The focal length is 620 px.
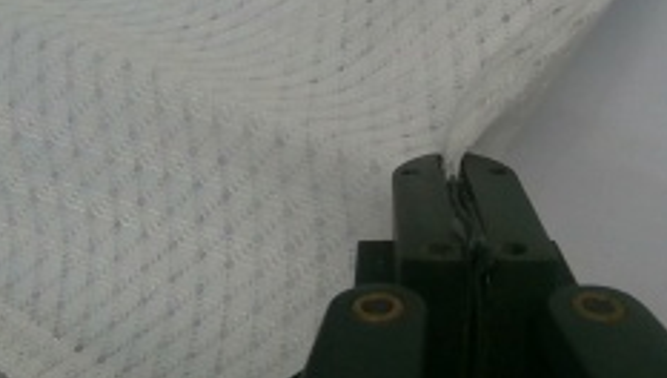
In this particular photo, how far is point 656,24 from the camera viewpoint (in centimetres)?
14.6

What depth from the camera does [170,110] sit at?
138 millimetres

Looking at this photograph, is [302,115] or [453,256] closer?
[453,256]

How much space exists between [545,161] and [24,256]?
0.115 m

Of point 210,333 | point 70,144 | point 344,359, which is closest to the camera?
point 344,359

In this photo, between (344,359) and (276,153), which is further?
(276,153)

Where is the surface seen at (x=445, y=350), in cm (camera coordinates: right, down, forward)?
(1.4, 2.0, 7.8)

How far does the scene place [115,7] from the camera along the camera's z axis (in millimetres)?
170

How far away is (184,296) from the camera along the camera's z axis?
0.405 ft

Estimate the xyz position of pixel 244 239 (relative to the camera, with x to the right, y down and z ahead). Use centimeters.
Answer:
(-1.7, 1.0, 12.5)

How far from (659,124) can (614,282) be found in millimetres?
39

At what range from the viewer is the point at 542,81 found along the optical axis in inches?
4.72

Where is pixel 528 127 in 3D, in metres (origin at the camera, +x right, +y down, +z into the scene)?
(0.046, -0.015, 0.144)

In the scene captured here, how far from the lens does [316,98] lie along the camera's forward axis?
0.137 metres

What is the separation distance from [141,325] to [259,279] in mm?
24

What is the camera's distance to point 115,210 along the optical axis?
0.443 feet

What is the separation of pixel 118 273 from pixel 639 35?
0.131 meters

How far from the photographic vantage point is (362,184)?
4.68 inches

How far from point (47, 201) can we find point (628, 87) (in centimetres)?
13.5

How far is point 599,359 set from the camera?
0.196ft

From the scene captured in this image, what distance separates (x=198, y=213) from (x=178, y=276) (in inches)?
0.51

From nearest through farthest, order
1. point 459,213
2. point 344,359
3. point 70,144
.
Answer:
point 344,359, point 459,213, point 70,144

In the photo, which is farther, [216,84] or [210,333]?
[216,84]
